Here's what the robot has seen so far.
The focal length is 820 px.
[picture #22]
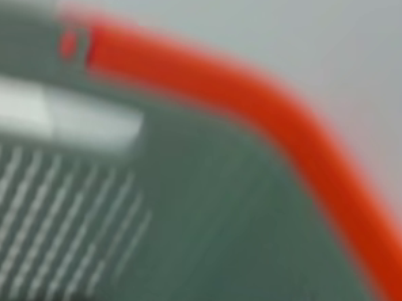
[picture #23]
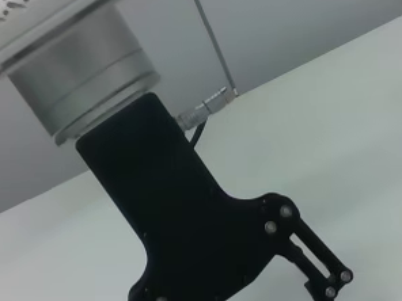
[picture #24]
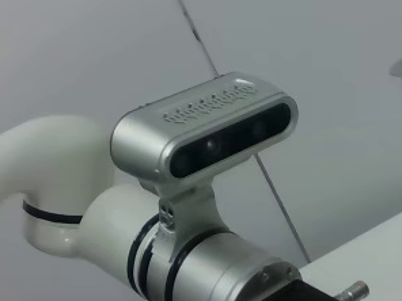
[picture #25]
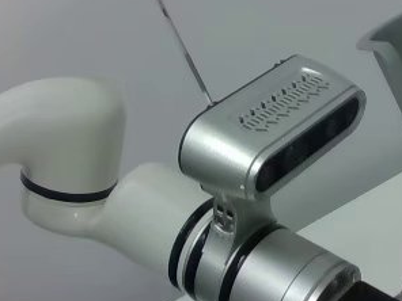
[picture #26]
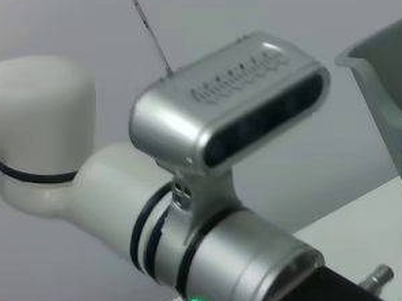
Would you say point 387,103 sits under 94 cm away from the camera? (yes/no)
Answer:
Yes.
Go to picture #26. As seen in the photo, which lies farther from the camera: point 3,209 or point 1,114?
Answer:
Point 3,209, it's more distant.
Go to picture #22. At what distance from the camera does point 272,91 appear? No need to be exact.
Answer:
40 cm, roughly.
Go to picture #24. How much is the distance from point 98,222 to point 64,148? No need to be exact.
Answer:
About 7 cm apart.
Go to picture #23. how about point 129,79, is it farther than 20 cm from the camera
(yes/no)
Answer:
Yes.
